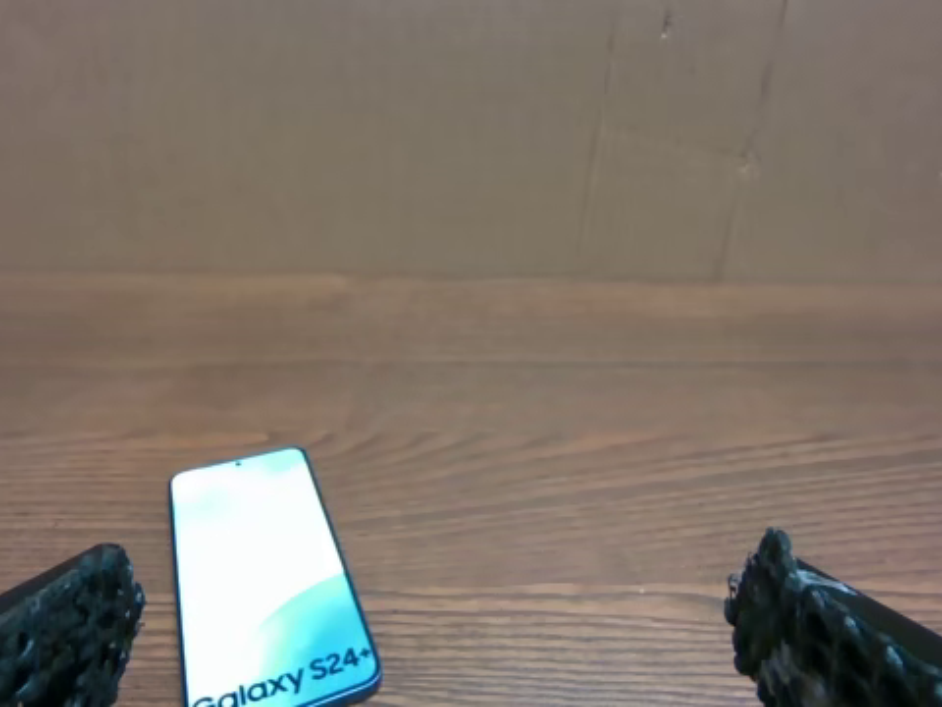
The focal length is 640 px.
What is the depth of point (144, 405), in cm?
41.7
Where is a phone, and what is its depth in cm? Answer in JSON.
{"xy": [279, 651], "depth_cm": 25.8}
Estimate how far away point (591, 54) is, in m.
0.532
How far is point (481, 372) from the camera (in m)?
0.468
